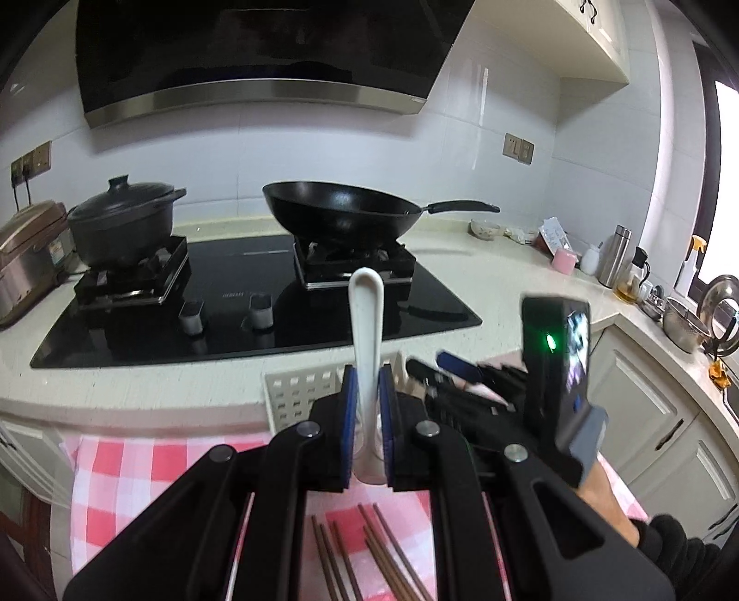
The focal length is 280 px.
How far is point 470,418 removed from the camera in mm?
157

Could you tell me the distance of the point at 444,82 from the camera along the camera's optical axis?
67.8cm

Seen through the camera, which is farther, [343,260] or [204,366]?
[343,260]

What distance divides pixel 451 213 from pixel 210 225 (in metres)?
0.78

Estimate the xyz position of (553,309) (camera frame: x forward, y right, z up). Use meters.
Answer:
(0.132, 0.101, -0.003)

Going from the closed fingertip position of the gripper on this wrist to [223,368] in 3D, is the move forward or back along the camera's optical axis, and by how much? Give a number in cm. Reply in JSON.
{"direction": "forward", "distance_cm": 18.0}

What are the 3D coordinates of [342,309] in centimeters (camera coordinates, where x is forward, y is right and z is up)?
(44.8, -4.2, -0.7)

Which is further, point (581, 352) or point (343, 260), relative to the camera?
point (343, 260)

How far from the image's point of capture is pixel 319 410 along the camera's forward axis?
3.75 inches

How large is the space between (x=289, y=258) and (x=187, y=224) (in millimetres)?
369

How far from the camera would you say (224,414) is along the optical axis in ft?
0.90

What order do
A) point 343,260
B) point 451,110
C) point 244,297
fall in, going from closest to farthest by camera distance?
point 244,297 < point 343,260 < point 451,110

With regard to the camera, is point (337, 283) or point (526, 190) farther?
point (526, 190)

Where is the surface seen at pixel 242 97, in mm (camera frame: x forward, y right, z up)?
(491, -295, 485)

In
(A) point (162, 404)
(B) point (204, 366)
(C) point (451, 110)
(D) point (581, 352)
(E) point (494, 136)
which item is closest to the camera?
(D) point (581, 352)

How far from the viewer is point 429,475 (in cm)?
6.6

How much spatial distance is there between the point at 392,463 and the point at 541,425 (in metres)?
0.11

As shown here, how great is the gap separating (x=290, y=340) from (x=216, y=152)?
0.59 metres

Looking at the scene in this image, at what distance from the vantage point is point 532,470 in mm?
56

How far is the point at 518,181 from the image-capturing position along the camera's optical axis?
96.9 centimetres

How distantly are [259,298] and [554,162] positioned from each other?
50.40 inches

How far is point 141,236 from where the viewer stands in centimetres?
35.3

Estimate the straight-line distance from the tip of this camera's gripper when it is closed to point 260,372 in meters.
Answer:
0.23

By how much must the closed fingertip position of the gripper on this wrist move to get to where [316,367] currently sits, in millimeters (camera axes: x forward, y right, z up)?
(144, -51, -28)

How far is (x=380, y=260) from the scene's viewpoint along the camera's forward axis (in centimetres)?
51.3

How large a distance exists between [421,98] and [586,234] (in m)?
0.83

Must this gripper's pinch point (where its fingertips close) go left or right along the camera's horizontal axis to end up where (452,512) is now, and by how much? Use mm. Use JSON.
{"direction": "right", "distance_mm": 19}
